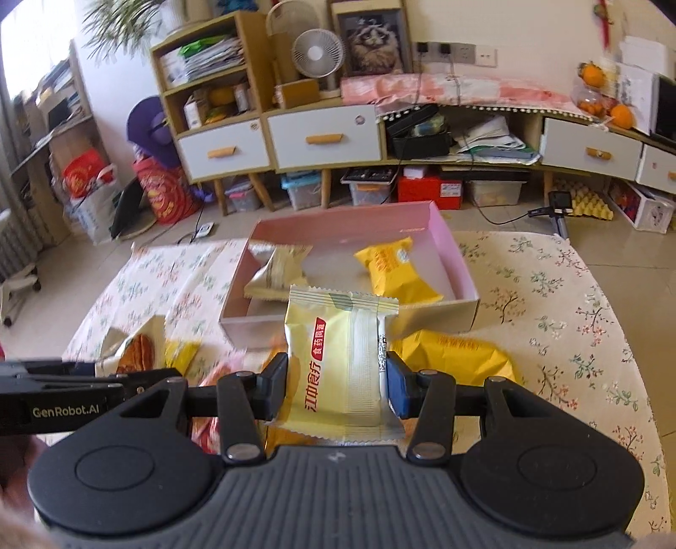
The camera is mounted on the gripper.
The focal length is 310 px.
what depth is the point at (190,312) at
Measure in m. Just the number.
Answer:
0.385
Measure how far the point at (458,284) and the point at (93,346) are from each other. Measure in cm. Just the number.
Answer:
50.4
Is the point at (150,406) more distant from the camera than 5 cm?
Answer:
yes
